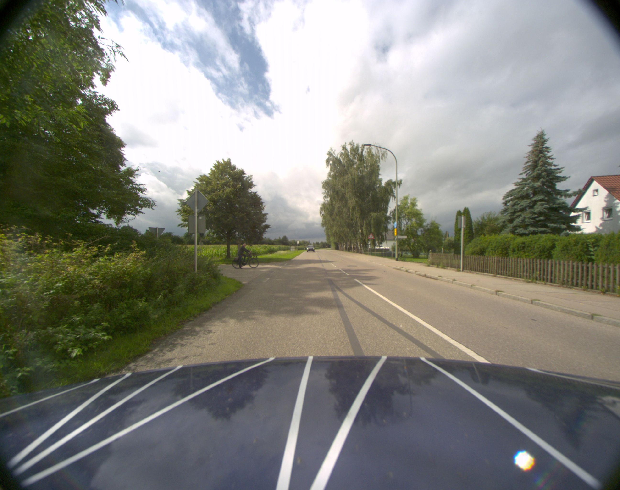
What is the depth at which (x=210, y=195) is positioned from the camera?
20.3 m

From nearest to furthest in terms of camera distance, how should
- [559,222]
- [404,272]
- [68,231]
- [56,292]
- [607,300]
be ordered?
[56,292]
[607,300]
[68,231]
[404,272]
[559,222]

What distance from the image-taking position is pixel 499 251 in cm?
1056

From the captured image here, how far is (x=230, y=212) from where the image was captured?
67.4 ft

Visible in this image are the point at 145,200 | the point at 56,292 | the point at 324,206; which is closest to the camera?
the point at 56,292

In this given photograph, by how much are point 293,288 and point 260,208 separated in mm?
16591

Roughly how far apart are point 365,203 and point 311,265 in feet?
67.0

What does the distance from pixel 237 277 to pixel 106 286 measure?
8485 mm

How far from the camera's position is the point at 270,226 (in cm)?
2207

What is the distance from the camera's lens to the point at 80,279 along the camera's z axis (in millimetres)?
3303

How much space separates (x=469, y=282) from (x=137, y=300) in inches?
421

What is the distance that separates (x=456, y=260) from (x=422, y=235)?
18308 mm

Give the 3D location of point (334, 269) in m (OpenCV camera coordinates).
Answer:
(1.62, 1.53, 15.21)

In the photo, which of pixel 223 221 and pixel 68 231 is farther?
pixel 223 221

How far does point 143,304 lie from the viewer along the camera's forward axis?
4.51 meters

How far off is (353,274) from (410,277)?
3.08 m

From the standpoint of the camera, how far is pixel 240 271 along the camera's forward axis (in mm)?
14789

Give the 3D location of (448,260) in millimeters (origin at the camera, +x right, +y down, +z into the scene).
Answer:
(7912, 728, 12568)

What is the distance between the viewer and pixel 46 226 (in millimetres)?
6518

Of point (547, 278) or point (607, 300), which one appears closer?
point (607, 300)

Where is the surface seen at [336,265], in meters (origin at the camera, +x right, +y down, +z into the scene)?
(2.12, 1.50, 18.13)

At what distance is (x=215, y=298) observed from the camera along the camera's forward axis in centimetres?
700

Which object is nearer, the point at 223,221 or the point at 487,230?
the point at 223,221
